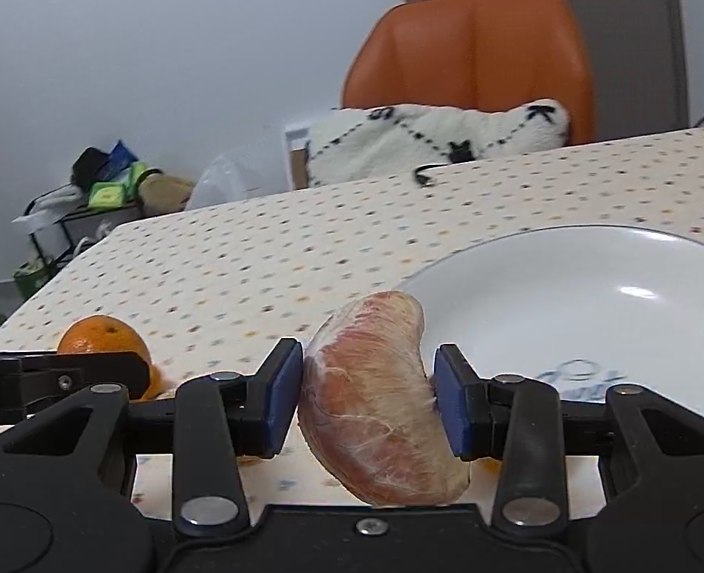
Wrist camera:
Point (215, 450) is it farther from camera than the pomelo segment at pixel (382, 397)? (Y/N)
N.
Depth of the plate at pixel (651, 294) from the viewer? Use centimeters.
~26.5cm.
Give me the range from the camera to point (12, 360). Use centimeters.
~14.0cm.
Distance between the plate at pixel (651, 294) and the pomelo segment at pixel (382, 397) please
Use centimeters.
~21.1cm.
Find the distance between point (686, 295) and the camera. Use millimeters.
~248mm.
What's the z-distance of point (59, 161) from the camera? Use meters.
~2.029m.
